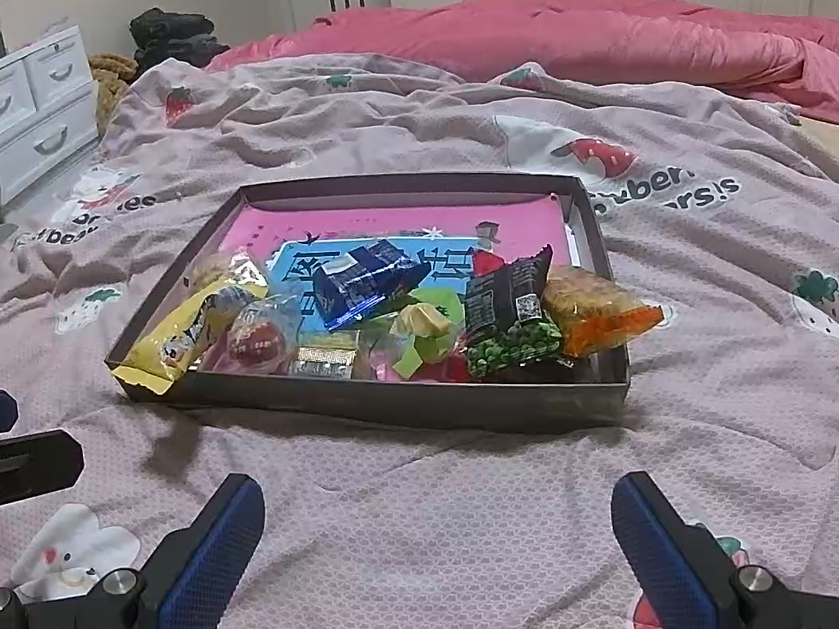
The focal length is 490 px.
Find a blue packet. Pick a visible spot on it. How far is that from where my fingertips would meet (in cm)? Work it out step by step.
Where the fingertips would meet: at (444, 479), depth ≈ 12.9 cm
Blue packet: at (356, 281), depth ≈ 28.0 cm
Forward = object depth − fingertip depth = 28.0 − 12.9 = 15.1 cm
Right of the fingertips ≈ -5.0 cm
Down from the fingertips ≈ -7.3 cm
Straight-line distance = √(forward² + right² + down²) = √(15.1² + (-5.0)² + (-7.3)²) = 17.5 cm
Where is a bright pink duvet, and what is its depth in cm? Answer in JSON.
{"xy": [630, 33], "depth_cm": 65.3}
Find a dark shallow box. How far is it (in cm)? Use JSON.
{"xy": [417, 403], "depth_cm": 23.5}
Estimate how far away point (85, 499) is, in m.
0.210
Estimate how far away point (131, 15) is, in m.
1.517
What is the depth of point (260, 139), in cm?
50.6
